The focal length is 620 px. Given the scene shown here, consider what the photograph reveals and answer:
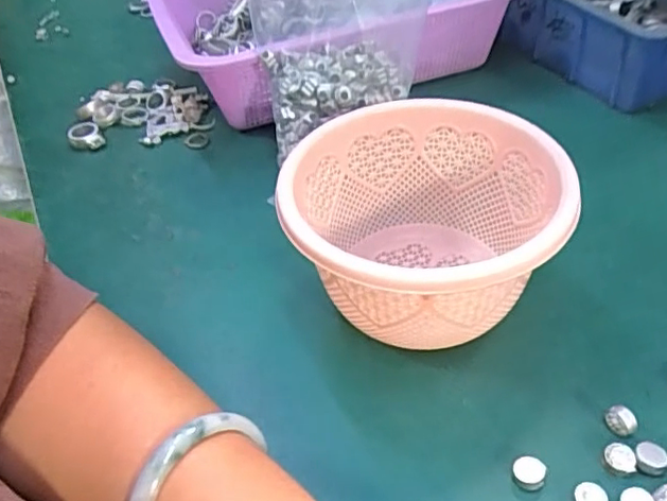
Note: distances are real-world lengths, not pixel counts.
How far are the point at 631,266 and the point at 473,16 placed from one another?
0.815ft

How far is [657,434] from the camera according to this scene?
0.977 feet

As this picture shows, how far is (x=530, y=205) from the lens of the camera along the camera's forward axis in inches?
13.70

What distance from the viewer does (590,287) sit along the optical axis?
37.0 cm

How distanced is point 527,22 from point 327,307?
369mm

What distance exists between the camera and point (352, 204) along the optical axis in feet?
1.277

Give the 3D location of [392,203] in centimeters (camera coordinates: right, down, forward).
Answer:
(3.9, -3.1, 40.2)

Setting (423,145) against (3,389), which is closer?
(3,389)

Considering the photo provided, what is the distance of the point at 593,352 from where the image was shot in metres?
0.336

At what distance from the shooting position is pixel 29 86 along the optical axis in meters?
0.591

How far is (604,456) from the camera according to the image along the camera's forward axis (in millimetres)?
287

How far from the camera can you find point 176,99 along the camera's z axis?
0.548m

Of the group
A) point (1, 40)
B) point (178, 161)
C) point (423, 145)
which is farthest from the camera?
point (1, 40)

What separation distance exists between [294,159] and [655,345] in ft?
0.726

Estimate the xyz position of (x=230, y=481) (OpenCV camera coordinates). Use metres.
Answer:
(-0.039, 0.087, 0.232)

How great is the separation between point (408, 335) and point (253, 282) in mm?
115

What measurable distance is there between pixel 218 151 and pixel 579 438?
13.38 inches

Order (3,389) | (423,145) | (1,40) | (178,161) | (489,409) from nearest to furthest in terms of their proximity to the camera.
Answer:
(3,389) < (489,409) < (423,145) < (178,161) < (1,40)

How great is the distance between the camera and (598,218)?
40.8 cm

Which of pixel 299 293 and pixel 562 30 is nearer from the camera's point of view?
pixel 299 293

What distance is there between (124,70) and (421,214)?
377 mm

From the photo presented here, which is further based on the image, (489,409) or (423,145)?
(423,145)

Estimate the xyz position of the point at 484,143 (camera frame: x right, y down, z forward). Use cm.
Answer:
(8.9, -6.3, 36.5)
